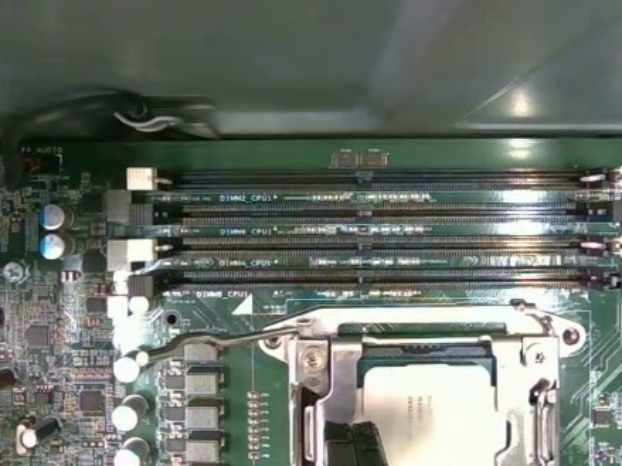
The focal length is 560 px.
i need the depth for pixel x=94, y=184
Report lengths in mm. Approximately 178 millimetres
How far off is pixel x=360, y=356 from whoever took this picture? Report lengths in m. Approximately 0.171 metres
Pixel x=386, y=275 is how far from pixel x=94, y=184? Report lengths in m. Approximately 0.097 metres
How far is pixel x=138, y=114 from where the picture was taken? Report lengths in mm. Approximately 149 millimetres
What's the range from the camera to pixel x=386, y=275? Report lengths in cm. Approximately 17.6 centimetres
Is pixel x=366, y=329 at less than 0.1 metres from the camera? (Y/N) N
